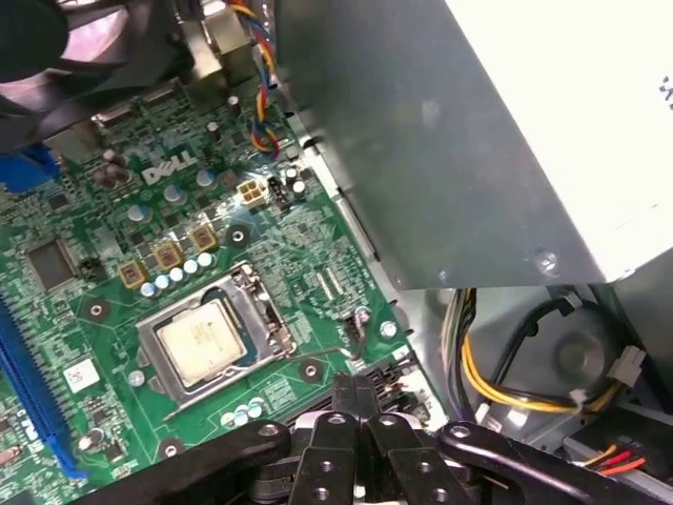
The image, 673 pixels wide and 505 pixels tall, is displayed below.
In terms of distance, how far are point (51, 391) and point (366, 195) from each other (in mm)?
172

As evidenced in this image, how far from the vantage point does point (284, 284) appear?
20.8cm

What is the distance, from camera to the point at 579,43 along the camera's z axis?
7.4 cm

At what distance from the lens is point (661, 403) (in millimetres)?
223

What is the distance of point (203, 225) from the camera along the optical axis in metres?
0.199

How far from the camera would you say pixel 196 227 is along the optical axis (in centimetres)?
20.3

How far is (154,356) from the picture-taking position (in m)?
0.195

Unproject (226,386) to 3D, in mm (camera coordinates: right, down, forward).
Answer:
(-51, 60, 198)

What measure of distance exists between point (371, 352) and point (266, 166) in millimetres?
108

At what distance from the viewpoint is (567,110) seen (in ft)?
0.240

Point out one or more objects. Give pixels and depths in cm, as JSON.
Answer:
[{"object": "green circuit board", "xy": [317, 285], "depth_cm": 20.9}]

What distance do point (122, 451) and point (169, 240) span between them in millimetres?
102

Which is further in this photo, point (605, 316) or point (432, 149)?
point (605, 316)

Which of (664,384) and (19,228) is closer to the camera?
(19,228)

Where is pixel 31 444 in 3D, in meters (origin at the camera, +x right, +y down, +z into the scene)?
(-0.140, 0.085, 0.190)

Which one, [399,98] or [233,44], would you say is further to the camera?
[233,44]

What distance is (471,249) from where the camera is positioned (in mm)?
115

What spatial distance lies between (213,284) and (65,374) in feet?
0.265
